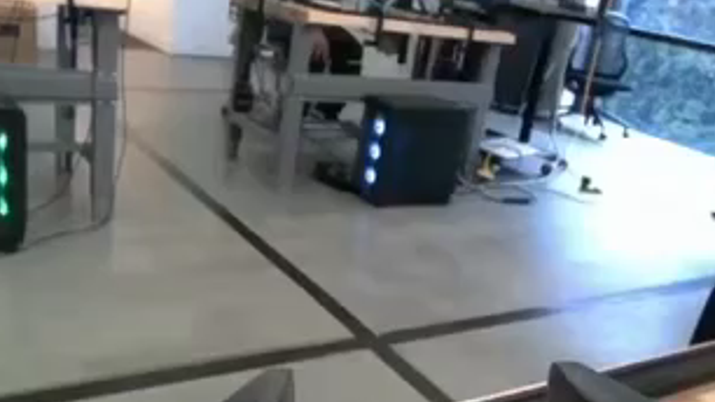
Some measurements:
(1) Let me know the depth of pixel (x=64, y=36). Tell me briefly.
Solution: The camera is separated from pixel (x=64, y=36) by 2.52 meters.
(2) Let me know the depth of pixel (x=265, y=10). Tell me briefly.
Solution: The camera is separated from pixel (x=265, y=10) by 3.18 meters.
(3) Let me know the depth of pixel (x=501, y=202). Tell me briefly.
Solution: The camera is separated from pixel (x=501, y=202) by 3.87 meters.
